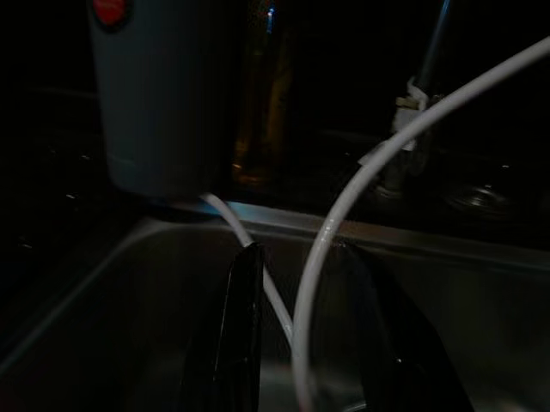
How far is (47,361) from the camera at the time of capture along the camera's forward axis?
0.745ft

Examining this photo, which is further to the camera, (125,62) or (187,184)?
(187,184)

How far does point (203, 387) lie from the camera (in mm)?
62

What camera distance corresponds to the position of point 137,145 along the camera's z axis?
0.31 m

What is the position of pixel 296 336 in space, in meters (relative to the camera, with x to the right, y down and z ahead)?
(0.014, 0.088, 0.224)

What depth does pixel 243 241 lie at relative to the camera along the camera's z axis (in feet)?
1.18

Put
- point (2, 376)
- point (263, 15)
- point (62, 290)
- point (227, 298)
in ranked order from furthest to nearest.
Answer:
1. point (263, 15)
2. point (62, 290)
3. point (2, 376)
4. point (227, 298)

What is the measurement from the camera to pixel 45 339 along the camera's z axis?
224 mm

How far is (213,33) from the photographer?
0.28 metres

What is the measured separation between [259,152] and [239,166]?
0.095ft

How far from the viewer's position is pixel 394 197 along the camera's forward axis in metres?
0.40

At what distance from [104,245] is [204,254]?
100 mm

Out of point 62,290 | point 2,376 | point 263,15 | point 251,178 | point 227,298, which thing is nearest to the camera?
point 227,298

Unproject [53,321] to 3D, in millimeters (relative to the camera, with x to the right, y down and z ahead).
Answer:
(-150, 82, 232)

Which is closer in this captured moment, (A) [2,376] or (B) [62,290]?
(A) [2,376]

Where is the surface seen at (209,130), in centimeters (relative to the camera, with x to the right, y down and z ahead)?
(-6.1, -6.7, 32.5)

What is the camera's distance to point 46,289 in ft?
0.76

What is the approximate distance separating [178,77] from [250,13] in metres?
0.10

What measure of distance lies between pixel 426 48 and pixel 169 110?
252 millimetres

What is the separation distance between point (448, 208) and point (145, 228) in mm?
336

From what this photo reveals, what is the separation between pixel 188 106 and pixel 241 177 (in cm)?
11.5

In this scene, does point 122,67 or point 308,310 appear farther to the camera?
point 122,67

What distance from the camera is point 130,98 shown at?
291 millimetres
